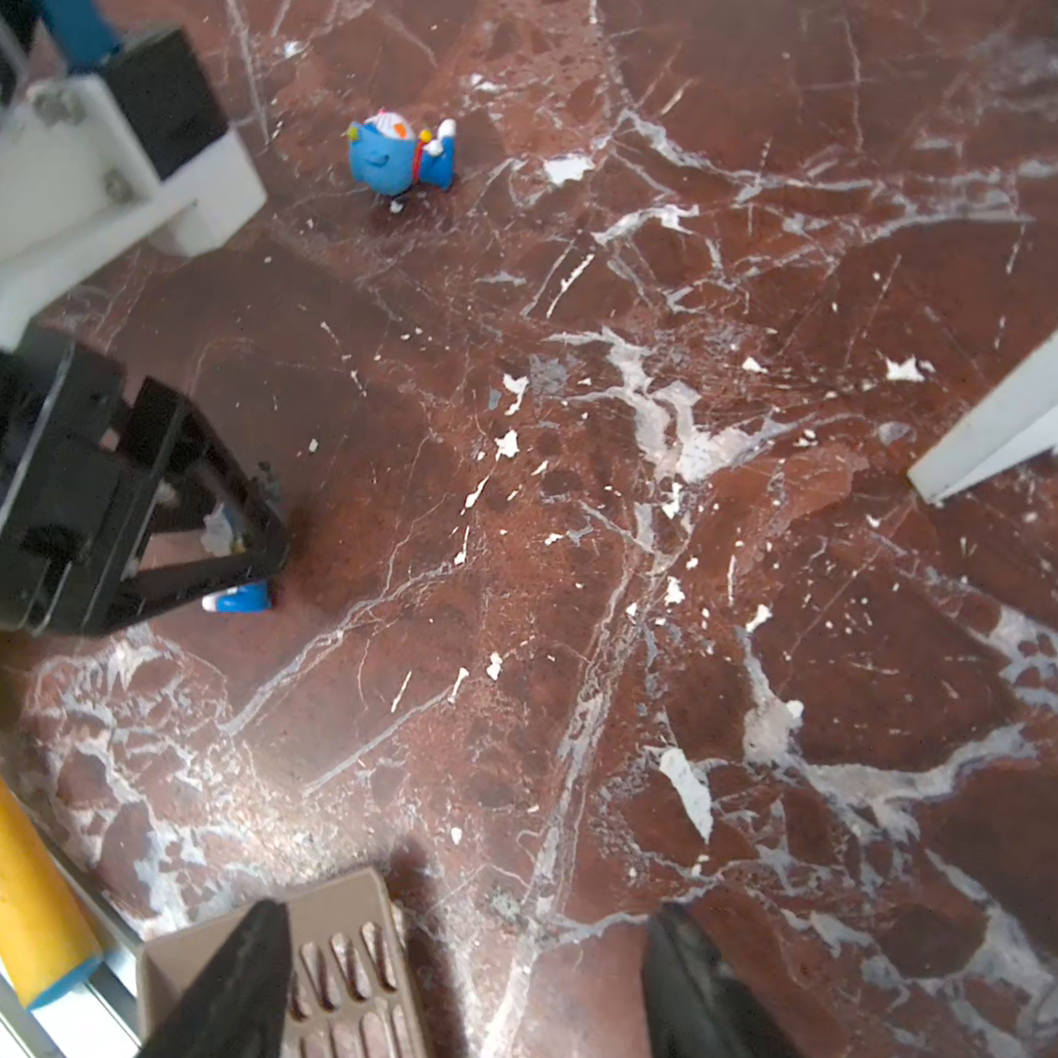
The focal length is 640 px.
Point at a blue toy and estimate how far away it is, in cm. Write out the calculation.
Location: (399, 155)
Opposite edges: (350, 151), (454, 155)
Apparent size = sqrt((454 - 350)^2 + (155 - 151)^2) = 104 px
Actual size ≈ 4.5 cm
Distance = focal length * actual size / apparent size = 640 * 4.5 / 104 = 27.7 cm
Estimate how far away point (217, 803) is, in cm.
23.8
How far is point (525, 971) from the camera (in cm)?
20.2
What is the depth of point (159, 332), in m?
0.305
